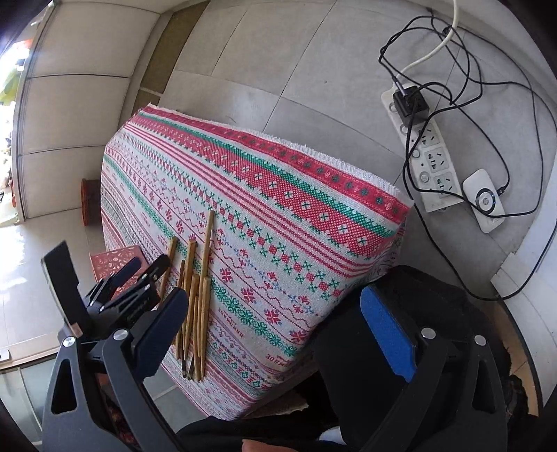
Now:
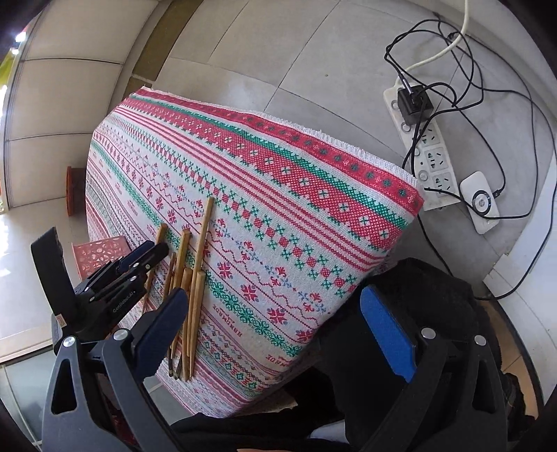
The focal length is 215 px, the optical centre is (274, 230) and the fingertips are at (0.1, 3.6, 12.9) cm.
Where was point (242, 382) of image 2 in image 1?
[246, 380]
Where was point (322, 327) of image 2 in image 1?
[316, 328]
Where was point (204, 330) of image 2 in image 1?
[212, 332]
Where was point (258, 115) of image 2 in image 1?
[251, 133]
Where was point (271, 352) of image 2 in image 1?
[270, 351]
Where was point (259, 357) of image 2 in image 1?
[259, 356]
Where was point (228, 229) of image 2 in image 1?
[226, 238]
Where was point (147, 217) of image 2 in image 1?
[158, 227]
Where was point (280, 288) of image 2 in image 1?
[273, 291]
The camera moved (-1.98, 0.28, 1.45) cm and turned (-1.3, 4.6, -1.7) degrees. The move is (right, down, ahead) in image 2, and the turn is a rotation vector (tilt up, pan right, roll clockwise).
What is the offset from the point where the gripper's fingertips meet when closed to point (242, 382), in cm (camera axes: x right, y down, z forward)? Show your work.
Match in image 1: (246, 380)
Lens distortion: large, but it mostly cancels out here
Corrected for the turn = (246, 380) rotated by (1.3, -4.6, 1.7) degrees = (224, 374)
Parallax in x = 224 - 242 = -18 px
Pixels from centre = 224 - 274 = -50 px
Depth = (focal length * move right - pixels from centre * move ahead) / parallax = (215 * (-1.98) - (-50) * 1.45) / (-18) = (-425.7 - (-72.5)) / (-18) = -353.2 / (-18) = 19.6 cm
Right of the camera ≈ -3.7 cm
Down from the camera ≈ 17.2 cm
Offset = (right, down, depth) - fingertips = (-3.7, 17.2, 19.6) - (0.1, 3.6, 12.9) = (-3.8, 13.6, 6.7) cm
Would closing now pinch that exact spot? no
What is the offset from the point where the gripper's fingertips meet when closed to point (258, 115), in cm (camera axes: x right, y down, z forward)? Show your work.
Match in image 1: (251, 133)
Lens distortion: large, but it mostly cancels out here
Corrected for the turn = (251, 133) rotated by (1.3, -4.6, 1.7) degrees = (236, 125)
Parallax in x = 236 - 258 = -22 px
Pixels from centre = 236 - 274 = -38 px
Depth = (focal length * move right - pixels from centre * move ahead) / parallax = (215 * (-1.98) - (-38) * 1.45) / (-22) = (-425.7 - (-55.1)) / (-22) = -370.6 / (-22) = 16.8 cm
Right of the camera ≈ -1.4 cm
Down from the camera ≈ -10.0 cm
Offset = (right, down, depth) - fingertips = (-1.4, -10.0, 16.8) - (0.1, 3.6, 12.9) = (-1.5, -13.6, 3.9) cm
Would closing now pinch that exact spot? no
